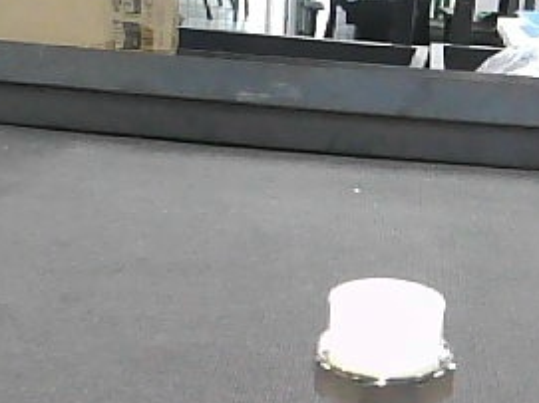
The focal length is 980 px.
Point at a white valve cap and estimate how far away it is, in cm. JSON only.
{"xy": [384, 334], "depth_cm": 31.9}
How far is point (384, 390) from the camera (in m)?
0.318
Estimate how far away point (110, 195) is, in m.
0.757
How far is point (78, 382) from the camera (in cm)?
48.7
